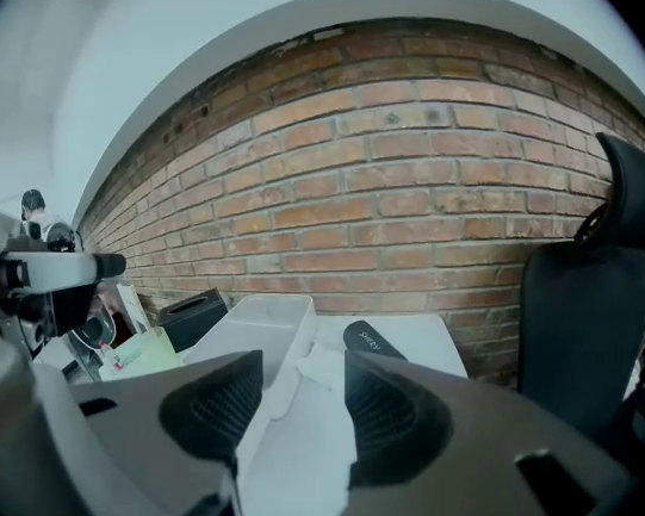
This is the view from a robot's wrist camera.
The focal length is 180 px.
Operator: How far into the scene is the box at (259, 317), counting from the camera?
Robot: 14.3 in.
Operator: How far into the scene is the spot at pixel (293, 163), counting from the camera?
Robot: 14.6 in.
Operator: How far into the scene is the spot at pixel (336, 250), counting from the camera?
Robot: 16.5 in.
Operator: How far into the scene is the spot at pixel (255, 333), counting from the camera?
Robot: 12.4 in.
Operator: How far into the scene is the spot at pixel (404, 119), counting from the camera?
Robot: 11.7 in.
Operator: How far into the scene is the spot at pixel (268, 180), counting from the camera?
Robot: 15.5 in.
